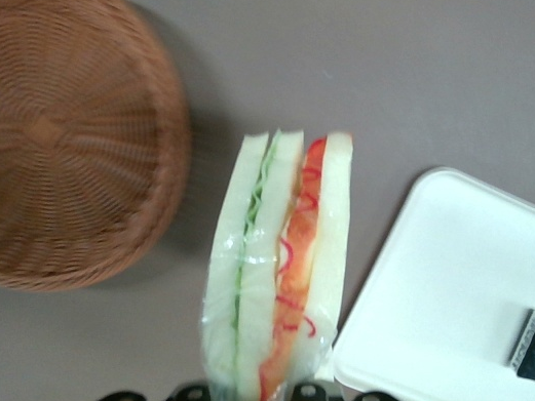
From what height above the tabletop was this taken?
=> 40.3 centimeters
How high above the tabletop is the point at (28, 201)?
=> 1.6 centimeters
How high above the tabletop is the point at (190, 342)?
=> 0.0 centimeters
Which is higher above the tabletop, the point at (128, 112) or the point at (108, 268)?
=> The point at (108, 268)
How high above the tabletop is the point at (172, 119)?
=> 5.8 centimeters
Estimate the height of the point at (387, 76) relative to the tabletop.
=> 0.0 centimeters
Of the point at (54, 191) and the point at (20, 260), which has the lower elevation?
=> The point at (54, 191)
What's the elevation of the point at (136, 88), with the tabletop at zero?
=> 1.7 centimeters
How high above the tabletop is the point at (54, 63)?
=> 1.7 centimeters
